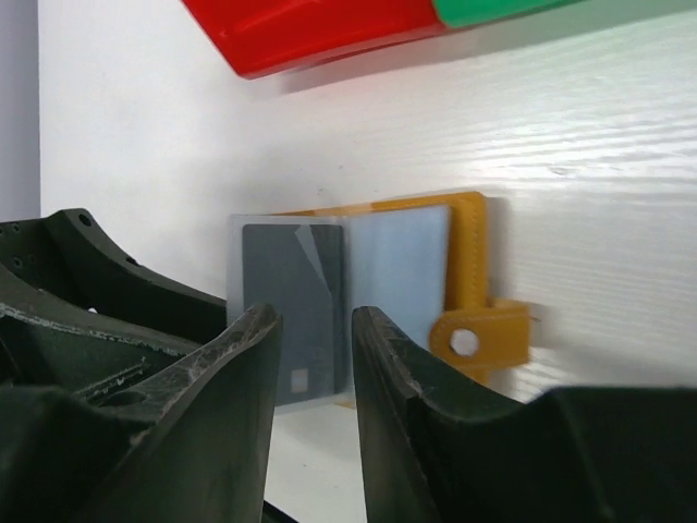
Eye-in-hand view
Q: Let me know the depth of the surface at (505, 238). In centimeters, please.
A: about 19.2 cm
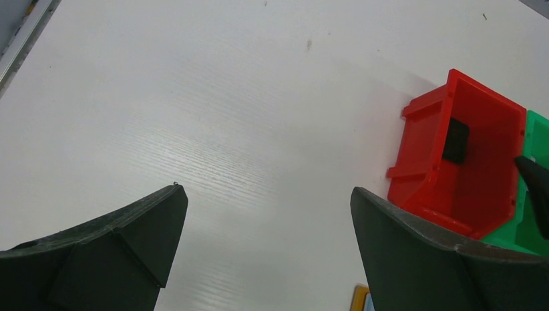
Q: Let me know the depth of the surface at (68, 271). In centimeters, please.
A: about 6.7 cm
